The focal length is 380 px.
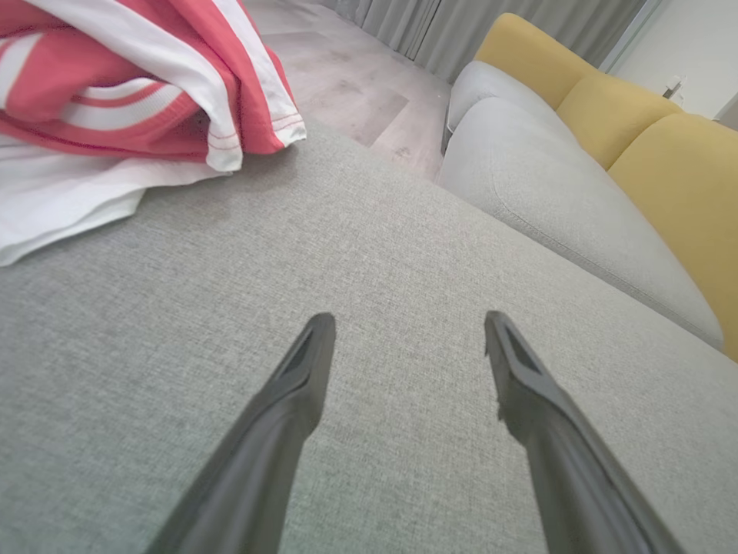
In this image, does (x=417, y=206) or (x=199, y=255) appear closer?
(x=199, y=255)

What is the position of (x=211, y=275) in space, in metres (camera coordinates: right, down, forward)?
(-0.071, 0.000, 0.178)

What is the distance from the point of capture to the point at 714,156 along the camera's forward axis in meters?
0.941

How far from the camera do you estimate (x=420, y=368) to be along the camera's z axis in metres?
0.184

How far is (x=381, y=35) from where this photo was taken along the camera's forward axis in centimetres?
323.3

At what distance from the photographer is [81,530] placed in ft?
0.346

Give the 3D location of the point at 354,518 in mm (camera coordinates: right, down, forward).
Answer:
(-5, 86, 130)

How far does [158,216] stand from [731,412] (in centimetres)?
45.0

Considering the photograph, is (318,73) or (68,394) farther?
(318,73)

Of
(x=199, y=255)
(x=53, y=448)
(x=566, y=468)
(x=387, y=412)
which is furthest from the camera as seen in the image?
(x=199, y=255)

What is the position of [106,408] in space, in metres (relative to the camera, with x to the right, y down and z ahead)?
(-0.085, 0.043, 0.128)

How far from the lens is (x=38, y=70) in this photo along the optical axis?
0.164m

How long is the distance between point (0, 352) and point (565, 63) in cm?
293.2

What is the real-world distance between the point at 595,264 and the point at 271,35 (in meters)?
1.921

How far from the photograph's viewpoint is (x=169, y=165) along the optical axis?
206mm

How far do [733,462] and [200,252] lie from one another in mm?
371

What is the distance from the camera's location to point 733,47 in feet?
4.926

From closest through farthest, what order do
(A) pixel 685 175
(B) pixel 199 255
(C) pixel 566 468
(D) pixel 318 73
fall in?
(C) pixel 566 468
(B) pixel 199 255
(A) pixel 685 175
(D) pixel 318 73

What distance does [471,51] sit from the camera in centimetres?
313.0

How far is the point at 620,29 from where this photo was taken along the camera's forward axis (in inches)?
110.24

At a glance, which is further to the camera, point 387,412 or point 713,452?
point 713,452

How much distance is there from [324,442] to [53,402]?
88 millimetres

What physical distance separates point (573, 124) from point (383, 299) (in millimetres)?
2288
